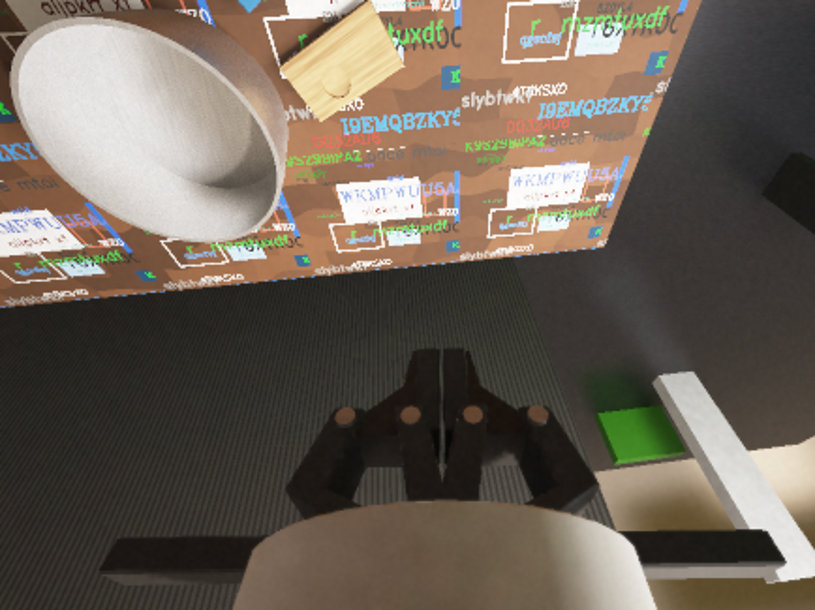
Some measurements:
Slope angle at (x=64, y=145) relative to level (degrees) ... 85
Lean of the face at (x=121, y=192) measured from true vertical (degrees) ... 5
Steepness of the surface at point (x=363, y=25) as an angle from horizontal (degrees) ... 0
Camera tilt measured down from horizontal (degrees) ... 42
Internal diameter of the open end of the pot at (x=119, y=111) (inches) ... 5.2
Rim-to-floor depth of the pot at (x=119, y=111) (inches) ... 2.5
